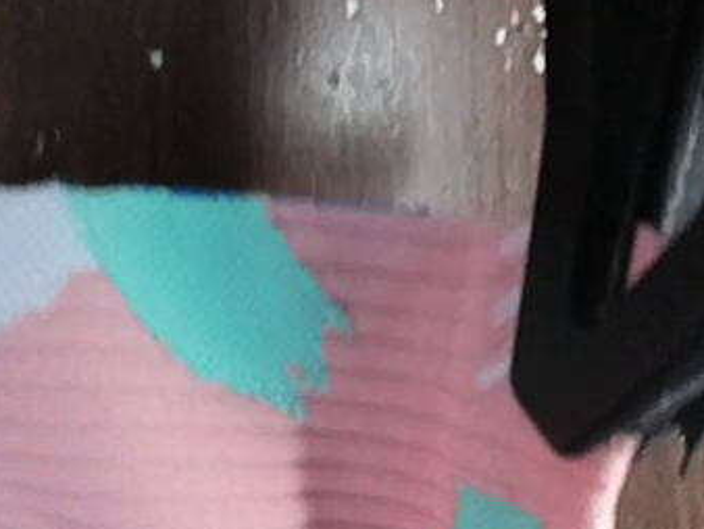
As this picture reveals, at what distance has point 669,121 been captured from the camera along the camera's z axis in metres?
0.077

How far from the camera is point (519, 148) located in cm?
16.4

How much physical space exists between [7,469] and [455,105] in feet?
0.389

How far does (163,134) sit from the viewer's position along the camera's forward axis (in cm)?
12.8

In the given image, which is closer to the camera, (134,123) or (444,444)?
(444,444)

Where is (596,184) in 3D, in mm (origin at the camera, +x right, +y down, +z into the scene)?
(27, -9, 74)

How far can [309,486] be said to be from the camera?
99 millimetres

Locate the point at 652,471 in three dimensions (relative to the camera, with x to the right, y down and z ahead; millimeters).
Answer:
(82, 57, 173)

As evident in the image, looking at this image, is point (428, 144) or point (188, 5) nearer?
point (188, 5)

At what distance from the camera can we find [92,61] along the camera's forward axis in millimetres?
123

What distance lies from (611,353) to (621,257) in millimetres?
16

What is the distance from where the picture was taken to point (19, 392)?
0.101 meters

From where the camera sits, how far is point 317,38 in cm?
14.4

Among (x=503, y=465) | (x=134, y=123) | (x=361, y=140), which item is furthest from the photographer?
(x=361, y=140)

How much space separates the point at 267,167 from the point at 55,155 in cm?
4.1

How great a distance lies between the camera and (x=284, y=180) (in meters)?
0.137

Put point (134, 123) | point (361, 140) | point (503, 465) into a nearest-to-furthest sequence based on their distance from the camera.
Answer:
point (503, 465)
point (134, 123)
point (361, 140)

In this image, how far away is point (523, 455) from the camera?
0.084 metres

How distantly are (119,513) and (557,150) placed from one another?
0.080 meters

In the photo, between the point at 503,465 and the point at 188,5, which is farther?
the point at 188,5

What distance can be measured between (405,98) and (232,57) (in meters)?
0.039

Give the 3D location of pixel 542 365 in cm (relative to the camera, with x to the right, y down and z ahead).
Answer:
(2.2, 1.1, 7.7)

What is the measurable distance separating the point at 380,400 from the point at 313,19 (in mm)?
86
